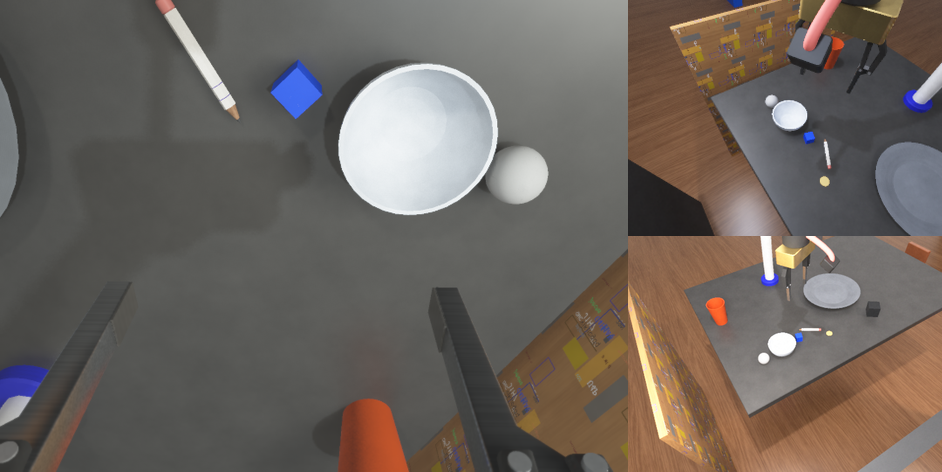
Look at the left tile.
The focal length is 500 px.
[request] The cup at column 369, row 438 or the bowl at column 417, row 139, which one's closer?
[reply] Pretty sure it's the bowl.
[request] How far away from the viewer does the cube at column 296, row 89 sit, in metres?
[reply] It's roughly 0.33 m from the lens.
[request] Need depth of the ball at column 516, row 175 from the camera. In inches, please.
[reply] Somewhere near 14 in.
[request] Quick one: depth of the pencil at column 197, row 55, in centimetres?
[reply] The pencil at column 197, row 55 sits about 34 cm away.
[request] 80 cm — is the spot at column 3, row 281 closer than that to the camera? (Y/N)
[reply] Y
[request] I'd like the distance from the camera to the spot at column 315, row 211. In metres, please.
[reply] I'd say 0.41 m.
